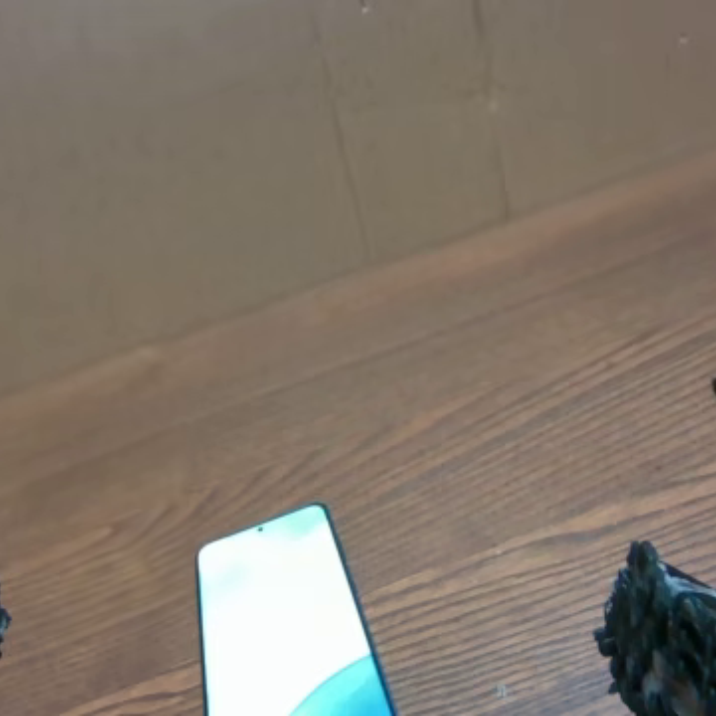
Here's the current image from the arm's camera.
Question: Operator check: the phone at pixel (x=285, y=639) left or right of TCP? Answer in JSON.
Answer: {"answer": "left"}

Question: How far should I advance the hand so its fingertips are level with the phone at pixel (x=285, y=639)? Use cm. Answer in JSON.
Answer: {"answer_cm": 13.0}

